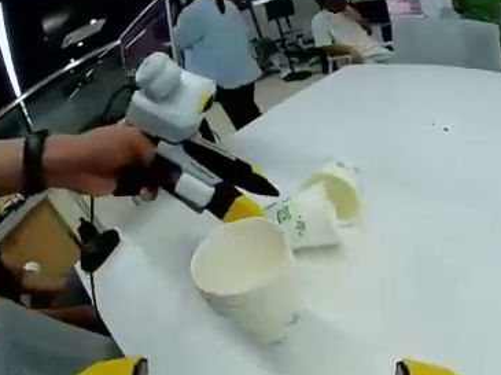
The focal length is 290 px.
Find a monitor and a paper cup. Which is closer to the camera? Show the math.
Monitor: at (147, 35), depth ~ 50.9 cm
Paper cup: at (305, 214), depth ~ 29.9 cm
Depths: 29.9 < 50.9
Closer to the camera: paper cup
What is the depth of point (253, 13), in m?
4.578
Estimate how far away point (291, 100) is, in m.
0.832
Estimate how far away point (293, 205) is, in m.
0.311
